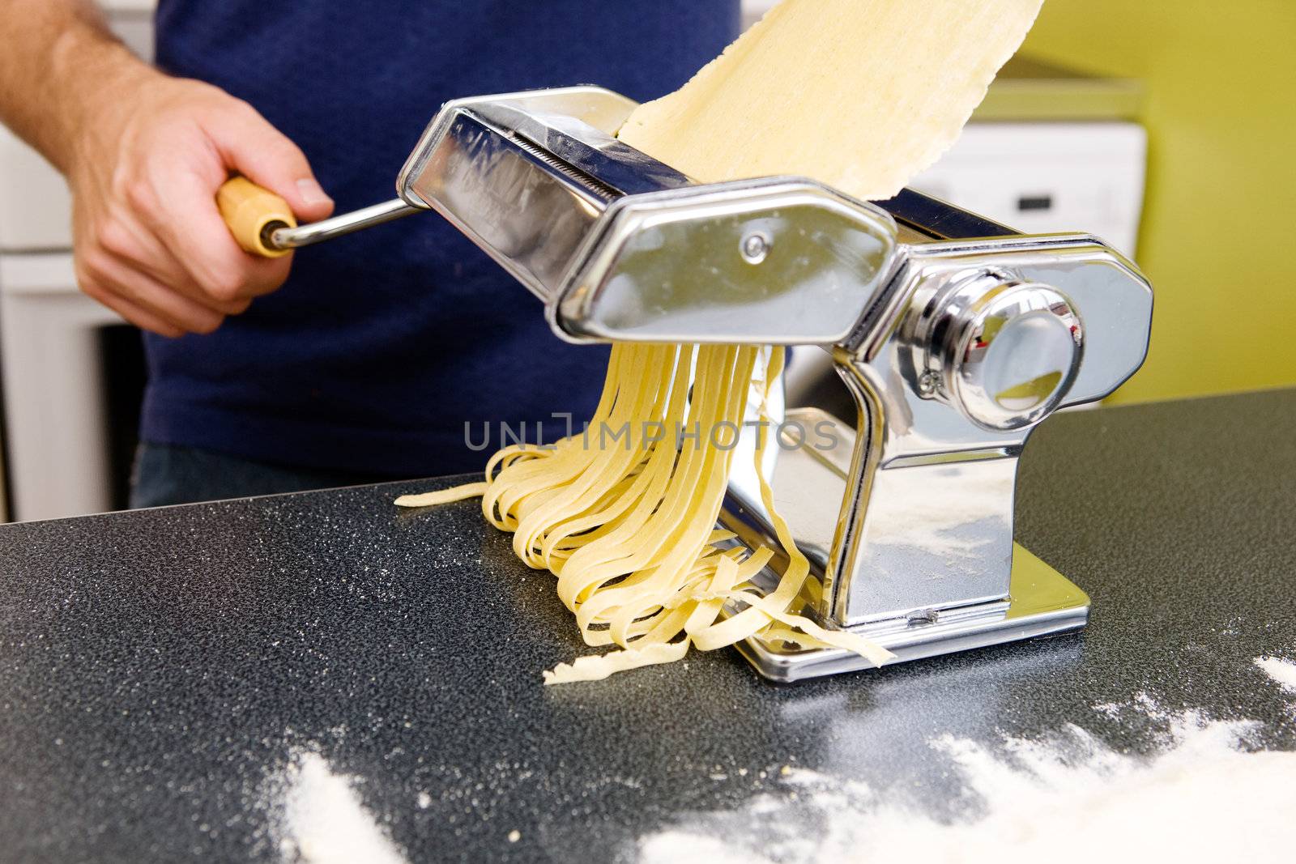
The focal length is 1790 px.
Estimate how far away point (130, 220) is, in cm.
82.3
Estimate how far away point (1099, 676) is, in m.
0.624
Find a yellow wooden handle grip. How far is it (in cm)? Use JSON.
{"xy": [253, 214], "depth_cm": 73.7}
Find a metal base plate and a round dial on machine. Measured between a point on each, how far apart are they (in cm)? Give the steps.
Metal base plate: pixel (948, 631), depth ≈ 63.2 cm
Round dial on machine: pixel (1004, 350), depth ≈ 58.6 cm
Offset across the image ≈ 9.8 cm
Depth offset = 63.2 − 58.6 = 4.6 cm
Straight-line distance = √(offset across the image² + depth offset²) = √(9.8² + 4.6²) = 10.8 cm
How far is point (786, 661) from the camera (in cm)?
60.7
